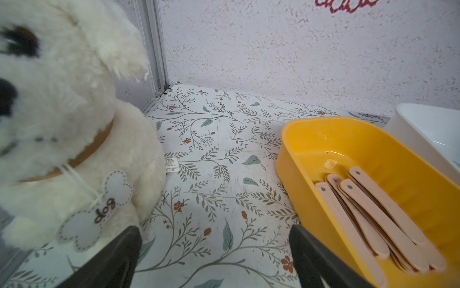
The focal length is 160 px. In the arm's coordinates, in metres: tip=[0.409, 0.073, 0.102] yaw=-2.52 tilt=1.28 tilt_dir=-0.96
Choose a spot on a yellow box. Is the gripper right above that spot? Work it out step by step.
Yellow box: at (342, 139)
Going straight down, the gripper lands at: (216, 271)
Error right in the image: about 0.204 m
Error up in the image: about 0.159 m
Image right, in the arm's axes = (cos(yaw), sin(yaw)) = (cos(-2.52), sin(-2.52)) = (-0.813, -0.582)
Image up, in the arm's axes = (-sin(yaw), cos(yaw)) = (0.582, -0.813)
Move = error right * image right + error up * image up = 0.204 * (-0.813, -0.582) + 0.159 * (0.582, -0.813) = (-0.073, -0.248) m
New position = tip + move = (0.409, 0.073) + (-0.073, -0.248) = (0.336, -0.175) m
Length of the move = sqrt((-0.073)^2 + (-0.248)^2) = 0.259 m
Lined up (within 0.02 m)? 0.259 >= 0.02, so no
